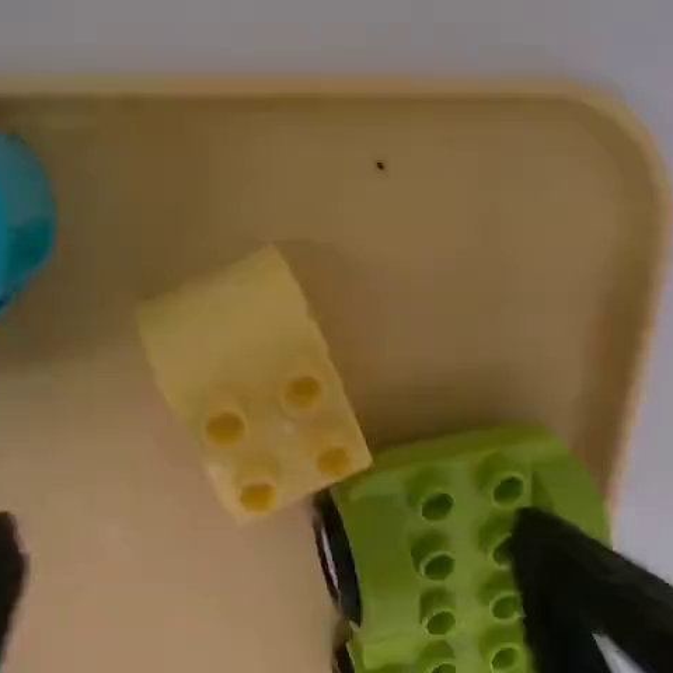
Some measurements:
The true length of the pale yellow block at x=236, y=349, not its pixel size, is 51 millimeters.
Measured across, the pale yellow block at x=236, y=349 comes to 32 millimeters.
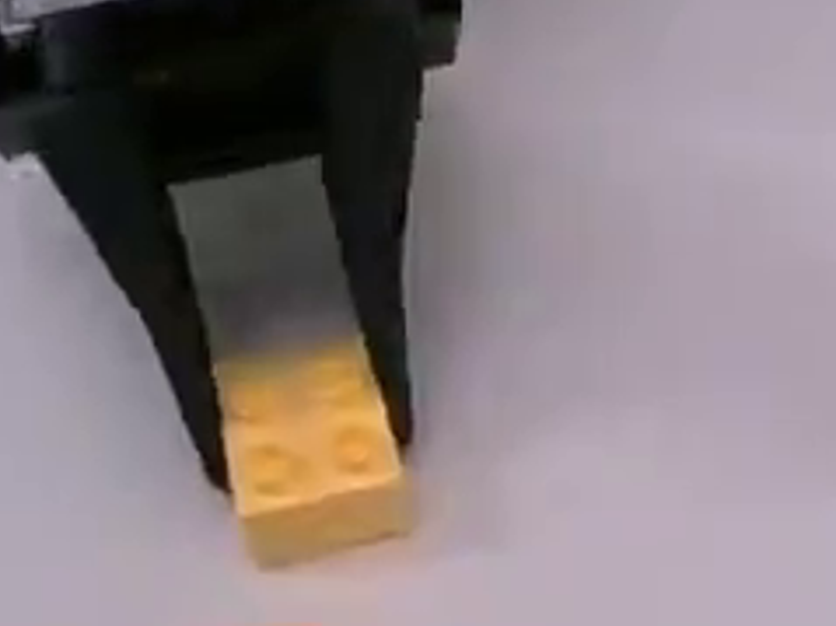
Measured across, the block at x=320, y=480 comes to 32 millimeters.
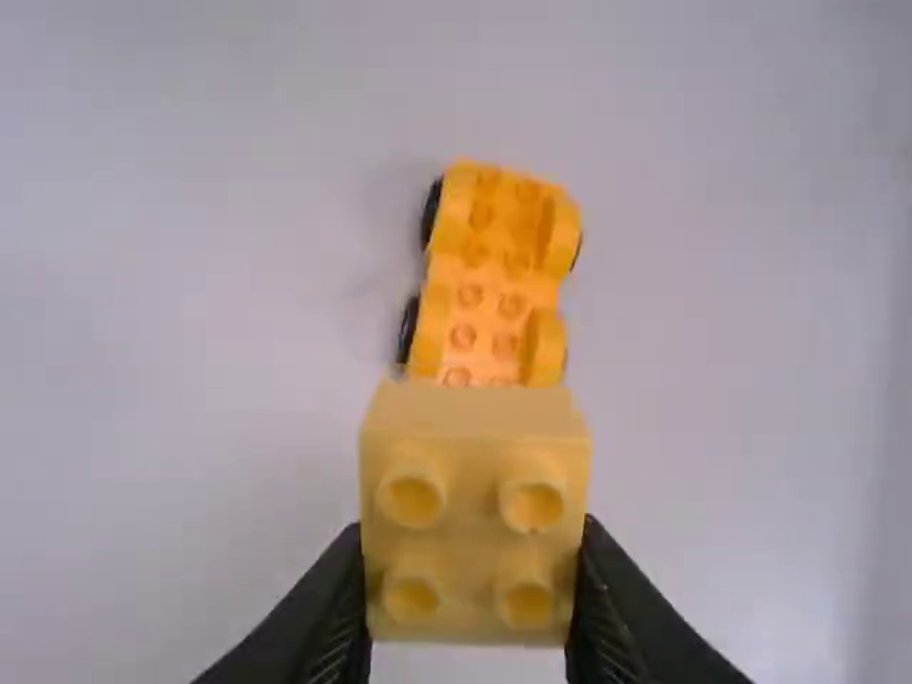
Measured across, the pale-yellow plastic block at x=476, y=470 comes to 31 millimeters.
